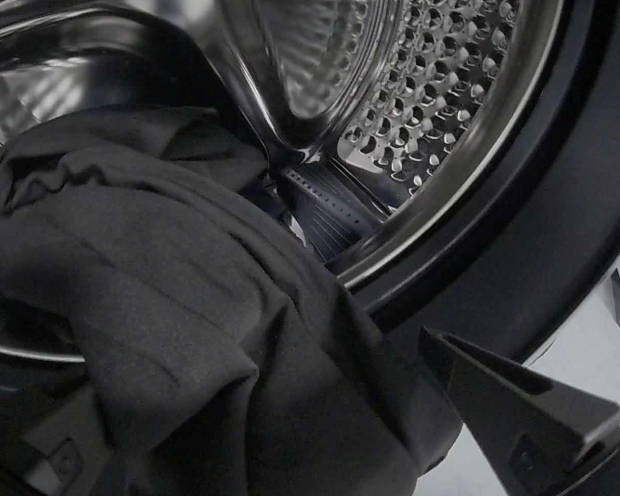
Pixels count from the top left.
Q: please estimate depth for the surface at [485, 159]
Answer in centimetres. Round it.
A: 11 centimetres
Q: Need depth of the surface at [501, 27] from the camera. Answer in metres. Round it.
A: 0.15 metres
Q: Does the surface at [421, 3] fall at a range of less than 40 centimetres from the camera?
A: Yes
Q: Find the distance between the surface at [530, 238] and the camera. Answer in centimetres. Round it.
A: 10 centimetres
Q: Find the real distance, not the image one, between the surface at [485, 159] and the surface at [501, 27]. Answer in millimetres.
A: 177 millimetres
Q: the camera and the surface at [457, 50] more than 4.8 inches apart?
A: Yes
